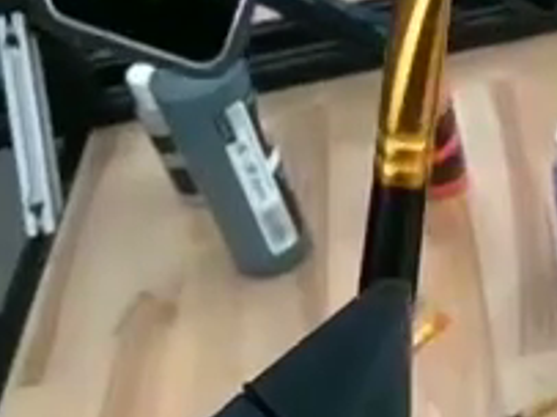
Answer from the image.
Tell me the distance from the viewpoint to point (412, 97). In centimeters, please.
~12.0 centimeters

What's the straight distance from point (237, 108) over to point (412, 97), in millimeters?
~345 millimeters

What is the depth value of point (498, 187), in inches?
~20.8 inches

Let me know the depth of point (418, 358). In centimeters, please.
~45.8 centimeters

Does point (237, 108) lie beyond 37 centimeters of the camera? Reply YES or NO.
YES

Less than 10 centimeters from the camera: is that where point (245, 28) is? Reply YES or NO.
NO

